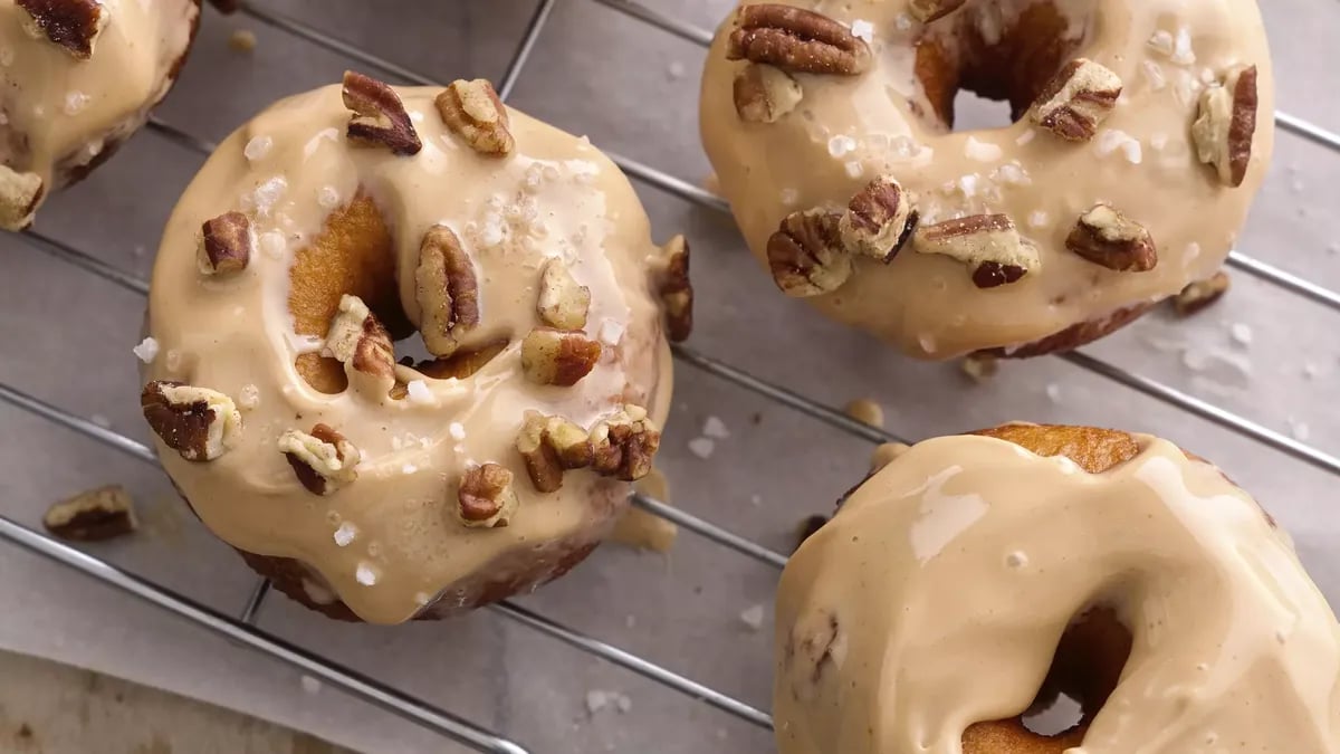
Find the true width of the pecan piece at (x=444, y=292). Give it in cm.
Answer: Roughly 1.0 centimeters.
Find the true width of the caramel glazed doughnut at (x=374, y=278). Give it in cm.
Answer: Roughly 8.4 centimeters.
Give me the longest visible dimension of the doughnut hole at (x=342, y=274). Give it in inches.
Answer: Roughly 1.2 inches.
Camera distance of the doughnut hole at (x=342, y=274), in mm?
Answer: Roughly 314 millimeters.
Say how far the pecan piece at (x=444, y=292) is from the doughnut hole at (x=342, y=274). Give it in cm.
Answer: Roughly 1.9 centimeters.
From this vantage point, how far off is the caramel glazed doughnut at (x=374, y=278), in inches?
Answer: Roughly 12.6 inches.
